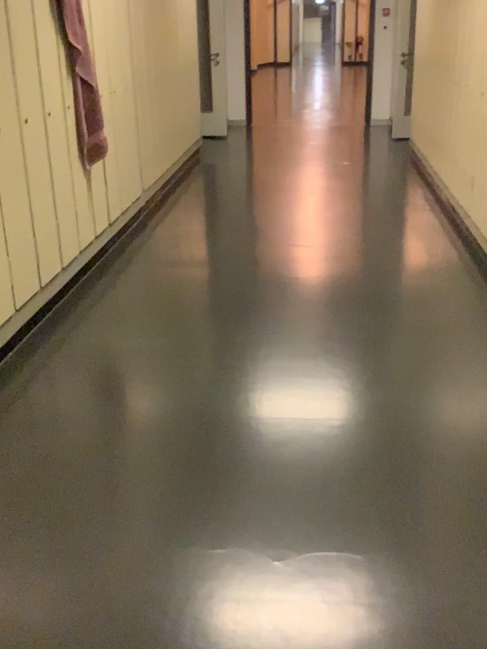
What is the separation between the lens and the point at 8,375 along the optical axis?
11.0 ft

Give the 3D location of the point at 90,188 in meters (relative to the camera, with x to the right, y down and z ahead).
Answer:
(-0.89, -0.80, 4.65)

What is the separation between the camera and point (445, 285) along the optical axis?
4340 millimetres

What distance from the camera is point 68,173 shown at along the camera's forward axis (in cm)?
422

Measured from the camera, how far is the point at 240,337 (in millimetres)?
3704

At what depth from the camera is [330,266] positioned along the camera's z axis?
4687 mm

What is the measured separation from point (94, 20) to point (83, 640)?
376 cm

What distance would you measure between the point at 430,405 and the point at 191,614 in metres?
1.39

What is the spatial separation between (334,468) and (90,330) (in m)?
1.66

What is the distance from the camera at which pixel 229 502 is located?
2.44m

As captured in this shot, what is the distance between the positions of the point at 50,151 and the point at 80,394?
1386 millimetres

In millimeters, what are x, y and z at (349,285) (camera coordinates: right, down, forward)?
(587, -216, 4365)

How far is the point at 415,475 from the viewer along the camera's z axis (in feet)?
8.36

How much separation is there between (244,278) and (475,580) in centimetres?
271

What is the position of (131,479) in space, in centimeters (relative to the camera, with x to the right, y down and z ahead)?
(-36, 50, 257)

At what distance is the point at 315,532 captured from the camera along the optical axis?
228 cm

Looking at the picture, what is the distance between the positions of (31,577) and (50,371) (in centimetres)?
135

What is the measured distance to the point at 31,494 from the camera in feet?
8.23
